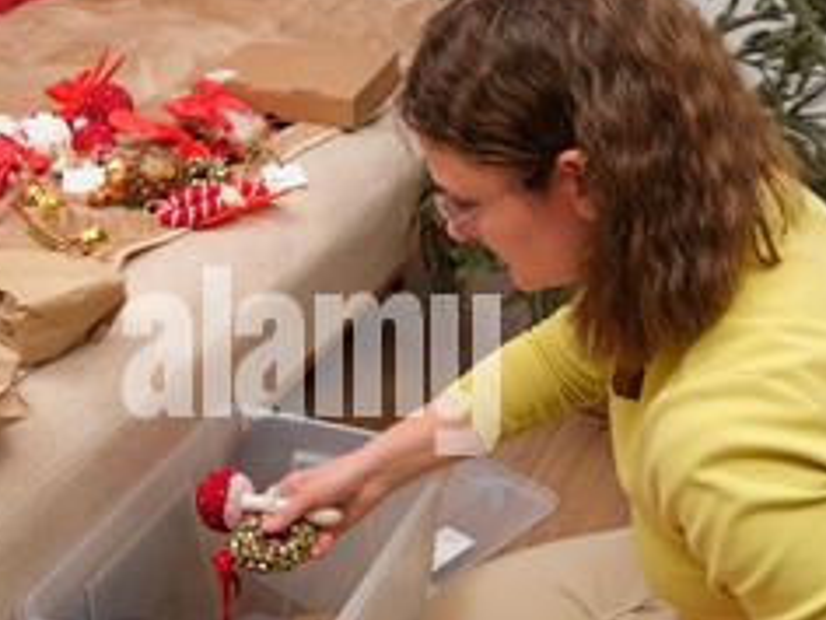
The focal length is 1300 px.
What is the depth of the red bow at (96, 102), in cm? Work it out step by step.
Opposite edges: (48, 101), (124, 58)
True size: about 12.7 cm
Apparent size = sqrt((124 - 48)^2 + (101 - 58)^2) = 87 px
Distance from the camera = focal length * true size / apparent size = 1300 * 12.7 / 87 = 189.8 cm
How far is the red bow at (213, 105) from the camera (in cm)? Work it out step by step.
Opposite edges: (164, 107), (249, 107)
True size: about 12.3 cm
Apparent size = 249 - 164 = 85 px
Distance from the camera = focal length * true size / apparent size = 1300 * 12.3 / 85 = 188.1 cm
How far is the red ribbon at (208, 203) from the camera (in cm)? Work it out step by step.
Opposite edges: (153, 216), (278, 194)
True size: about 16.7 cm
Apparent size = sqrt((278 - 153)^2 + (216 - 194)^2) = 127 px
Distance from the camera = focal length * true size / apparent size = 1300 * 16.7 / 127 = 170.9 cm
